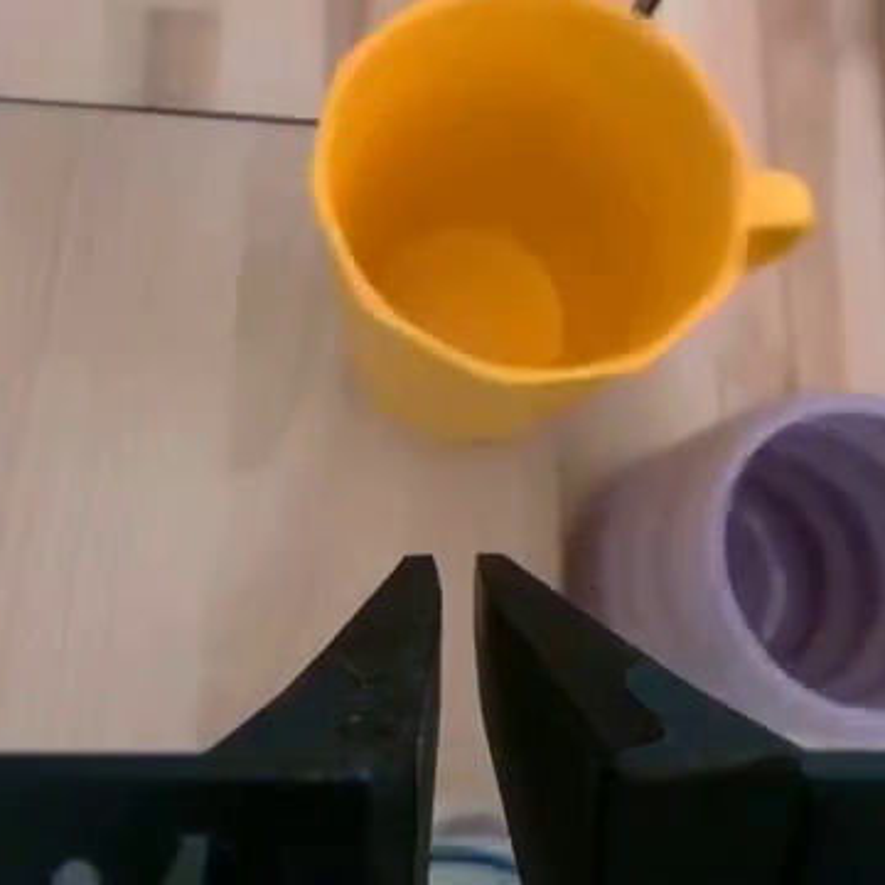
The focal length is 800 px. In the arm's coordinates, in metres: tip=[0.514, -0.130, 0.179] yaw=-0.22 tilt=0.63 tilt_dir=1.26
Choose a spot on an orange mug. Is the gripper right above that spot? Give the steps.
Orange mug: pixel (529, 210)
Going straight down, the gripper lands at: (385, 633)
Gap right in the image ≈ 0.034 m
Gap up in the image ≈ 0.113 m
Image right, in the arm's axes = (cos(yaw), sin(yaw)) = (cos(-0.22), sin(-0.22)) = (0.976, -0.218)
Image up, in the arm's axes = (-sin(yaw), cos(yaw)) = (0.218, 0.976)
Move = gap right × image right + gap up × image up = 0.034 × (0.976, -0.218) + 0.113 × (0.218, 0.976) = (0.058, 0.103) m
Target = tip + move = (0.514, -0.130) + (0.058, 0.103) = (0.572, -0.027) m
Length of the move = √(0.058² + 0.103²) = 0.118 m
Lined up (within 0.02 m)? 0.118 ≥ 0.02, so no
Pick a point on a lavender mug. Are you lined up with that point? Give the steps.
Lavender mug: pixel (861, 566)
Going straight down, the gripper lands at: (385, 633)
Gap right in the image ≈ 0.136 m
Gap up in the image ≈ 0.018 m
Image right, in the arm's axes = (cos(yaw), sin(yaw)) = (cos(-0.22), sin(-0.22)) = (0.976, -0.218)
Image up, in the arm's axes = (-sin(yaw), cos(yaw)) = (0.218, 0.976)
Move = gap right × image right + gap up × image up = 0.136 × (0.976, -0.218) + 0.018 × (0.218, 0.976) = (0.137, -0.012) m
Target = tip + move = (0.514, -0.130) + (0.137, -0.012) = (0.651, -0.142) m
Length of the move = √(0.137² + (-0.012)²) = 0.138 m
Lined up (within 0.02 m)? 0.138 ≥ 0.02, so no
